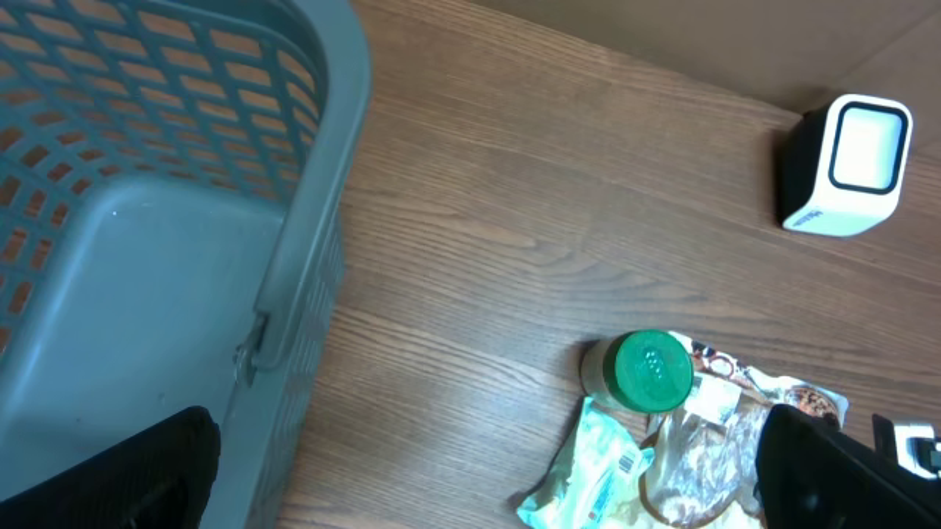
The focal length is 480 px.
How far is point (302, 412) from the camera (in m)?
0.39
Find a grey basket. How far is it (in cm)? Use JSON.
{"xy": [184, 103], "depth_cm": 29.9}
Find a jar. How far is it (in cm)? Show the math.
Location: (635, 365)
Endpoints: (637, 331), (637, 410)
Span in the image = 410 - 331 = 79 px
True span ≈ 6.1 cm
Depth = focal length · true span / span in the image = 480 · 6.1 / 79 = 37.1 cm
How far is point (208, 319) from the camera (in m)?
0.40
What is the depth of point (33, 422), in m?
0.37
